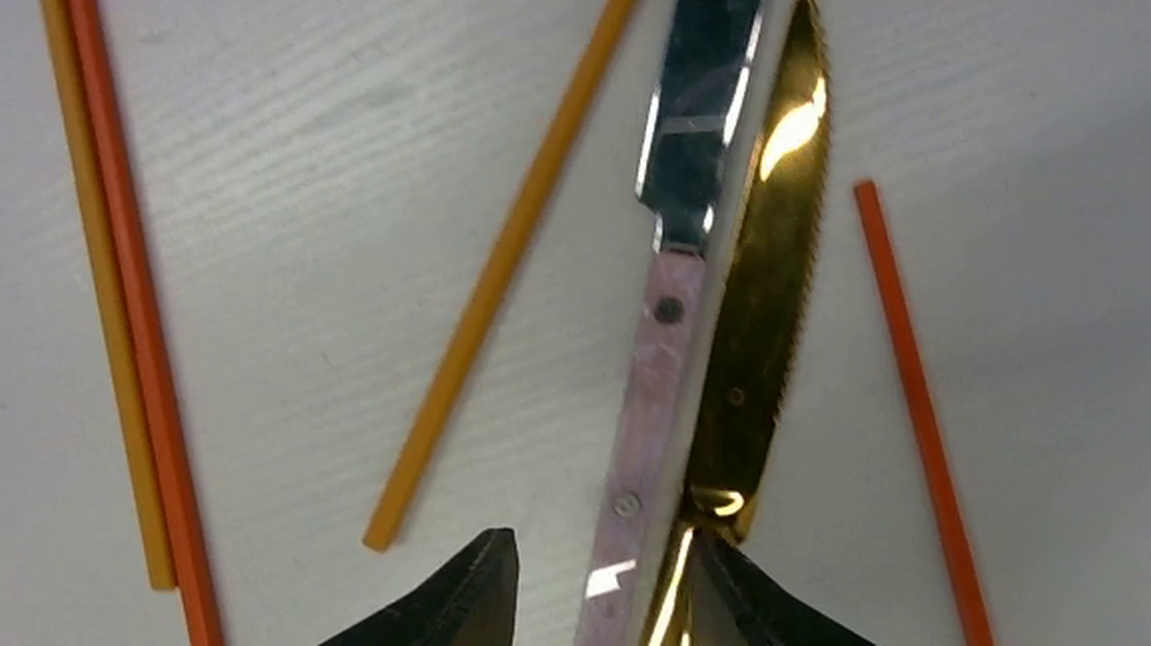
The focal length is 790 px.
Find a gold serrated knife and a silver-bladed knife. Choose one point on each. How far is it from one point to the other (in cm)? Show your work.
Gold serrated knife: at (772, 264), depth ≈ 16.5 cm
Silver-bladed knife: at (697, 102), depth ≈ 15.7 cm
Gap across the image ≈ 3.5 cm
Depth gap = 16.5 − 15.7 = 0.8 cm
Straight-line distance = √(gap across the image² + depth gap²) = √(3.5² + 0.8²) = 3.6 cm
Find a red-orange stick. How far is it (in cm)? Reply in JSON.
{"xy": [968, 593], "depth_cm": 18.5}
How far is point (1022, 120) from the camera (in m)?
0.154
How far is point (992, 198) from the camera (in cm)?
15.9
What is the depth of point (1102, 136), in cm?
15.3
